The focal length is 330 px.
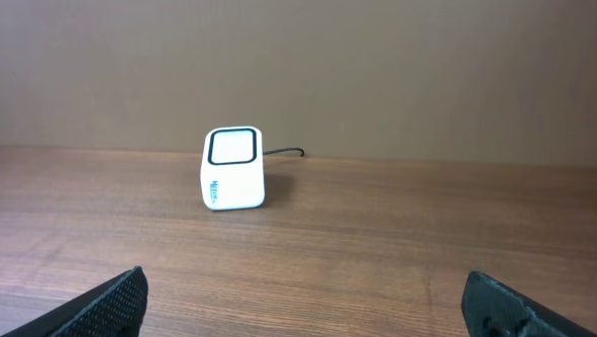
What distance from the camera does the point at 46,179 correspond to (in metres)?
0.606

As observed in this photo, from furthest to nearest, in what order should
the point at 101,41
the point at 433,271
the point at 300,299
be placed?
the point at 101,41 → the point at 433,271 → the point at 300,299

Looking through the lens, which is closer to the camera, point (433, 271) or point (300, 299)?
point (300, 299)

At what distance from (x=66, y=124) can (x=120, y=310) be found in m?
0.802

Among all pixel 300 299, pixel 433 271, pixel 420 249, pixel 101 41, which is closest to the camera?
pixel 300 299

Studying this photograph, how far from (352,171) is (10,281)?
483mm

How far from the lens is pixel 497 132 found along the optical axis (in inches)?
22.04

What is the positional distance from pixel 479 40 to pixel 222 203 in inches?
18.41

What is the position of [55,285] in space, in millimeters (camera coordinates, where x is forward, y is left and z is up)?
(361, 266, -128)

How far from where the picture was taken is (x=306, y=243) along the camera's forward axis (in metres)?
0.409

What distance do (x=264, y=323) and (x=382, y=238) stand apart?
0.596 feet

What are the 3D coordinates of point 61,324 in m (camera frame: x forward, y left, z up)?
(0.064, 0.046, -0.030)

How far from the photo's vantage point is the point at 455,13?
493mm

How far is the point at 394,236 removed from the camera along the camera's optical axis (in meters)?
0.413

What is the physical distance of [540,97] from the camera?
0.523 metres

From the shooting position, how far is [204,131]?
2.185 feet

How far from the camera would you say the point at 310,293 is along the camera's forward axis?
33.4 cm

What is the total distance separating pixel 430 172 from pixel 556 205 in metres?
0.181

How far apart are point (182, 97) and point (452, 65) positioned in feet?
1.614

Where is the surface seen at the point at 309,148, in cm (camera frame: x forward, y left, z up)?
(64.0, -2.2, 3.9)

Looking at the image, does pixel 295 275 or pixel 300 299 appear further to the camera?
pixel 295 275

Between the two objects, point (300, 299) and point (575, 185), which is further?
point (575, 185)

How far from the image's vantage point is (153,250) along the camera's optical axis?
40.8cm
